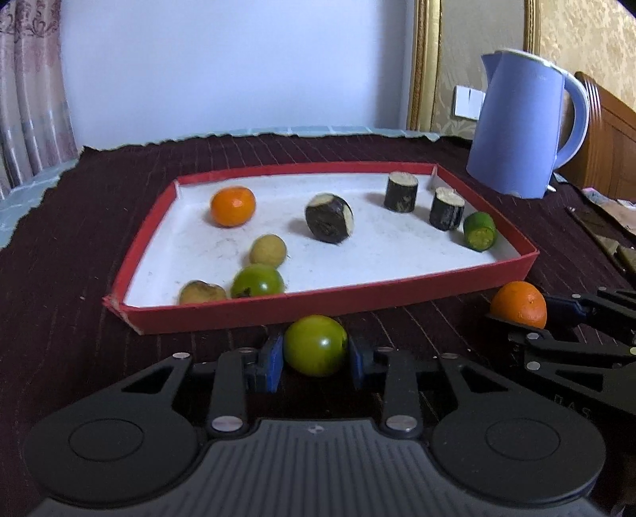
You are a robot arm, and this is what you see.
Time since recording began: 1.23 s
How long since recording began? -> It has been 1.23 s since recording began.
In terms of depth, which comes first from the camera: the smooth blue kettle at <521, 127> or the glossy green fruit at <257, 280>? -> the glossy green fruit
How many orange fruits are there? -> Two orange fruits
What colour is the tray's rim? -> The tray's rim is red.
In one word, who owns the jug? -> Unknown
